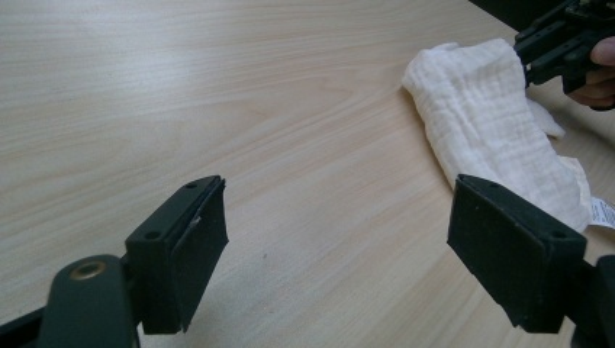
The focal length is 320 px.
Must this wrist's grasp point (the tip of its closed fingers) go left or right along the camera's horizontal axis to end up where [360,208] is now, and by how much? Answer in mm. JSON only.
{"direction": "right", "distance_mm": 21}

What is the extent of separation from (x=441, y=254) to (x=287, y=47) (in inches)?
7.94

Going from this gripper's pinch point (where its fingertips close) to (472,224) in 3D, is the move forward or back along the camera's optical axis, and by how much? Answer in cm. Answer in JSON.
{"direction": "back", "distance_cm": 2.6}

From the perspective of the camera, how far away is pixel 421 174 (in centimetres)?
21.4

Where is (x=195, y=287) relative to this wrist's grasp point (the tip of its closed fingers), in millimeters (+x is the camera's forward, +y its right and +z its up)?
(-39, -36, -20)

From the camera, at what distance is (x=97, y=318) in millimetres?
49

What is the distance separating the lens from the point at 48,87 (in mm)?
171

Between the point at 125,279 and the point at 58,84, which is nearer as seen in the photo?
the point at 125,279

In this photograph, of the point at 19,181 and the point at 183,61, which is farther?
the point at 183,61

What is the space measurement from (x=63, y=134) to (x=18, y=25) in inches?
3.93

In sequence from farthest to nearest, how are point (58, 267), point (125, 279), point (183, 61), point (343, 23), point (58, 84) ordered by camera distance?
1. point (343, 23)
2. point (183, 61)
3. point (58, 84)
4. point (58, 267)
5. point (125, 279)

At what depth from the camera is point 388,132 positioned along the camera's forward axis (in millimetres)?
233

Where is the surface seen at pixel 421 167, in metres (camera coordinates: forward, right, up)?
(0.219, 0.079, 0.005)

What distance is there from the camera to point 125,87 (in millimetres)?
187

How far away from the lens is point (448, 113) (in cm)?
23.5

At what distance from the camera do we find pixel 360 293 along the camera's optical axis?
14.8 cm

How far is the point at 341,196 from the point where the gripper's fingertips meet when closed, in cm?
6.9

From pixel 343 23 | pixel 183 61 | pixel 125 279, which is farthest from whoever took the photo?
pixel 343 23

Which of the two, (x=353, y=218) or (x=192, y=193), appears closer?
(x=192, y=193)

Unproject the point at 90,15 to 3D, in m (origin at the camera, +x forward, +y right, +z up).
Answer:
(0.221, -0.154, 0.113)

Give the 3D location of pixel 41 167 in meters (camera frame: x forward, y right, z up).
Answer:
(0.142, -0.122, 0.003)

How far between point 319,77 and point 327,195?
0.379 feet

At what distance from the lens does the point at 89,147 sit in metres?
0.15

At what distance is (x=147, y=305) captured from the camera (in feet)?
0.21

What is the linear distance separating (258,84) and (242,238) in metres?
0.12

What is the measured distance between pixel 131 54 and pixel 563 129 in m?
0.39

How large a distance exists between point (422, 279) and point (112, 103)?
195 millimetres
